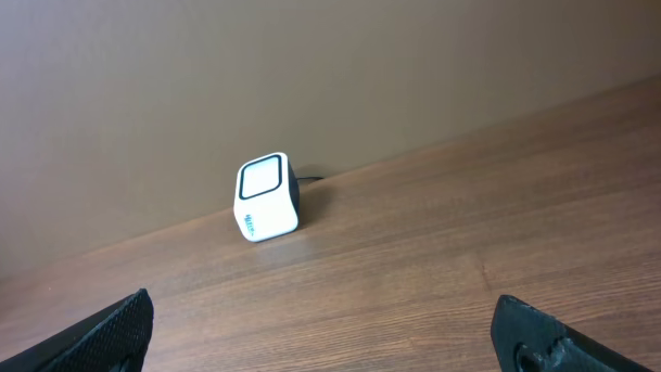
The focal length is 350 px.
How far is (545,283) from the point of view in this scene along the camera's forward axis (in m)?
0.299

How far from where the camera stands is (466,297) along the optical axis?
31.4 cm

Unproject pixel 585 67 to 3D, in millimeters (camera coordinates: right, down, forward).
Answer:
(393, -183, 545)

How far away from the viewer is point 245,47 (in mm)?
549

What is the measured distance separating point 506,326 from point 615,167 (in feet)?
1.359

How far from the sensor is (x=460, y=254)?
36.3 cm

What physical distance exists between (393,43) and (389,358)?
441mm

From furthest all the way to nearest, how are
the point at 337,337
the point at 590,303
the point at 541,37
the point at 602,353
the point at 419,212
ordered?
the point at 541,37, the point at 419,212, the point at 337,337, the point at 590,303, the point at 602,353

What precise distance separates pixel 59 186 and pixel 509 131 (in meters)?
0.837

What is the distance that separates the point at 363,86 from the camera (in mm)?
571

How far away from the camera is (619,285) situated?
0.902 feet

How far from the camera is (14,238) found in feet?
2.465

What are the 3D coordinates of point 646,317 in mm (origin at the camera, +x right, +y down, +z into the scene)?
(219, 91, 249)

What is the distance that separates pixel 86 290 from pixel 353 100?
22.31 inches

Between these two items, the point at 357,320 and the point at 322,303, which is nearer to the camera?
the point at 357,320

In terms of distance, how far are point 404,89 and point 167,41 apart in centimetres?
38.7

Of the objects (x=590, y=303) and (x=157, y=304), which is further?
(x=157, y=304)

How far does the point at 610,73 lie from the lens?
547mm

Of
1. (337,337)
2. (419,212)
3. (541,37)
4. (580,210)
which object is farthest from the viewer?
(541,37)

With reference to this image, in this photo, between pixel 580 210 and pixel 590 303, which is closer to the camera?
pixel 590 303

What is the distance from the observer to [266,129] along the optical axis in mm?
613

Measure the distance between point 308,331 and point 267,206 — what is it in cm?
20.8

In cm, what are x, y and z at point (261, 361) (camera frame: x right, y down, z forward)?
(-6.6, 16.6, 33.1)
